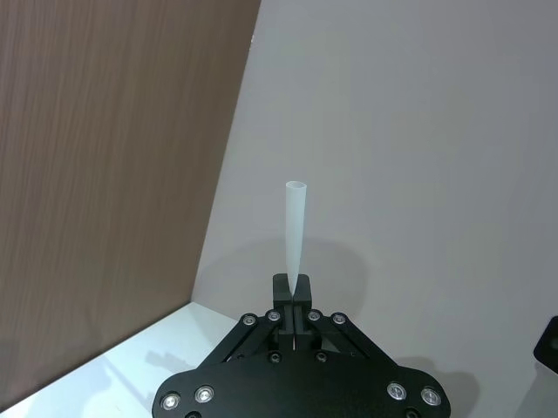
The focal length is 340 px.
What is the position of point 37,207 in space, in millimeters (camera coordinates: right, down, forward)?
(-269, -4, 379)

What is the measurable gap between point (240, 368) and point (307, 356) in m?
0.024

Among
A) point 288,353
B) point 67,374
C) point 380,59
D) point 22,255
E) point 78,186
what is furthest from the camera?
point 380,59

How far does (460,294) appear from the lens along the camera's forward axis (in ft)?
2.089

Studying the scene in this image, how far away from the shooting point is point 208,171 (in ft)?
2.355

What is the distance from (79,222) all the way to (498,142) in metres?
0.669

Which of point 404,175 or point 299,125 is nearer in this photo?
point 404,175

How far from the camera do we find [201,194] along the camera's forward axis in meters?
0.719

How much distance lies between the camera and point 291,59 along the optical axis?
26.84 inches

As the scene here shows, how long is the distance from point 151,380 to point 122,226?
0.245 m

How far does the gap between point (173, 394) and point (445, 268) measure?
0.636 m

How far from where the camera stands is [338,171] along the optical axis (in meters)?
0.681

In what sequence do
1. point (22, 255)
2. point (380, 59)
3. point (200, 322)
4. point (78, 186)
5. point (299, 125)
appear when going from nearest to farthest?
point (22, 255), point (78, 186), point (380, 59), point (299, 125), point (200, 322)

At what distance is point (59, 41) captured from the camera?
346mm

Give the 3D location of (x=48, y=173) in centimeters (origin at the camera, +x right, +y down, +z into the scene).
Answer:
(-25.6, -4.2, 37.9)

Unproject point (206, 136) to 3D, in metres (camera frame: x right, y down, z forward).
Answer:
(-0.139, -0.145, 0.663)

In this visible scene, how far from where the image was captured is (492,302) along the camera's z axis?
0.621 m

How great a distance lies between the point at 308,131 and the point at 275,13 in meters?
0.245

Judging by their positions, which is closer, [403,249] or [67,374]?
[67,374]

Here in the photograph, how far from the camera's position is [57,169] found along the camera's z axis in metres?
0.388

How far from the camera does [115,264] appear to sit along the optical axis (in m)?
0.532

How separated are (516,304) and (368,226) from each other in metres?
0.293

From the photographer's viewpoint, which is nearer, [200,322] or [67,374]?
[67,374]
